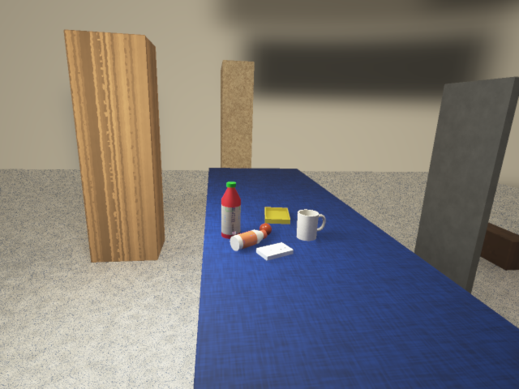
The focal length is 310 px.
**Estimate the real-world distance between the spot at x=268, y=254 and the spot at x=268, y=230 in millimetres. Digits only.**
157

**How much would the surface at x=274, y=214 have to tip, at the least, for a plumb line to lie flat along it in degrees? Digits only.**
88

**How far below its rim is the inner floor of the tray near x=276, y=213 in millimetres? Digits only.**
14

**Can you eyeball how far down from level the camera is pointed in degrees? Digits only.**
15

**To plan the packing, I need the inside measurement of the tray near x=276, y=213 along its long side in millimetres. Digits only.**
141

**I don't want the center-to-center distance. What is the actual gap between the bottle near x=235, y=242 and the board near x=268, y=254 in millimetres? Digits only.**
30

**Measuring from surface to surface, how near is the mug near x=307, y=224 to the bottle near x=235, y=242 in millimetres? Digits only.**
115

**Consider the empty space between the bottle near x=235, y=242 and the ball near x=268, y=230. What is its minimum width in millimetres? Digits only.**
18

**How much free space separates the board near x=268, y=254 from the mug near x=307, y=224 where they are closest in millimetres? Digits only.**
91

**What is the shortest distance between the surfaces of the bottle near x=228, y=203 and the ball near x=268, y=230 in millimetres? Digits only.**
66

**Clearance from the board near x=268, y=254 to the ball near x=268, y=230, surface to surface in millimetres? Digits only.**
81

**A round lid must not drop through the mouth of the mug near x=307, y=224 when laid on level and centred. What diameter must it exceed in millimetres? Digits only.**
63

